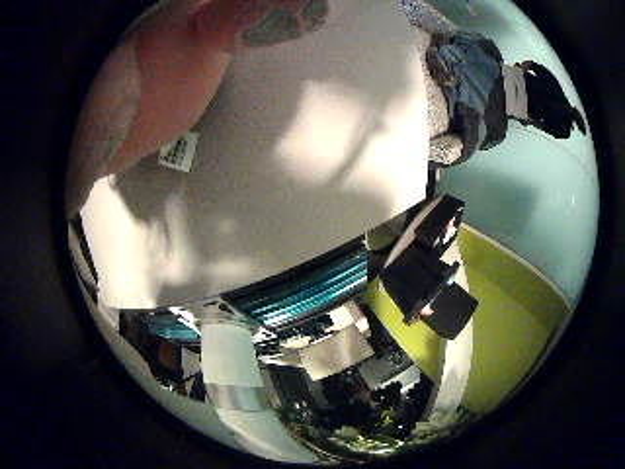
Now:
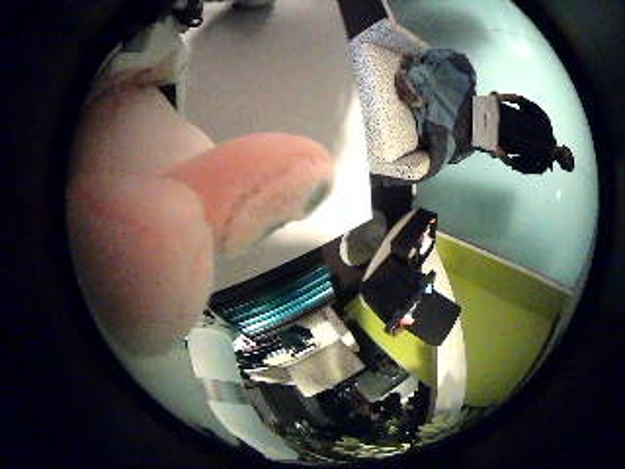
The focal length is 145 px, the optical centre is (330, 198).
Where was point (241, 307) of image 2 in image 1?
[262, 300]
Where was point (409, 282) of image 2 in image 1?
[431, 271]
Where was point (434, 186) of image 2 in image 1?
[459, 173]
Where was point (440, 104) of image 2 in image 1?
[471, 87]
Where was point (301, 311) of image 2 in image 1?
[326, 304]
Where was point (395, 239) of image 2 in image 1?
[420, 225]
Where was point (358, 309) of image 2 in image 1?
[372, 294]
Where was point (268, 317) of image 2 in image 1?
[292, 309]
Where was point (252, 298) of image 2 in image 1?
[276, 290]
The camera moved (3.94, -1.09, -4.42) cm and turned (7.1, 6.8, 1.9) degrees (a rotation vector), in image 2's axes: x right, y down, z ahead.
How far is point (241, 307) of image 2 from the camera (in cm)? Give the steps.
In image 1: (262, 300)
Lens distortion: too large to triangulate
Depth by eye ≈ 19.9 cm
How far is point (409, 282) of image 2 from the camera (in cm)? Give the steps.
In image 1: (431, 271)
Lens distortion: too large to triangulate
Depth by eye ≈ 64.1 cm
